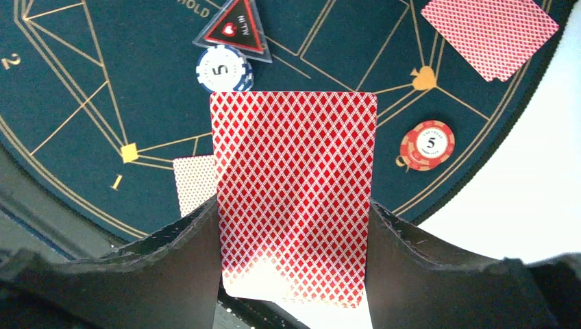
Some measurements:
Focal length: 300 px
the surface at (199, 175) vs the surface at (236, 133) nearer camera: the surface at (236, 133)
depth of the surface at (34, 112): 11.3 in
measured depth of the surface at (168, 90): 10.9 in
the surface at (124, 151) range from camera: 11.3 in
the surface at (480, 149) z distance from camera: 10.6 in
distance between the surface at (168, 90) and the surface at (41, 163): 6.0 in
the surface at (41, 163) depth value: 11.5 in
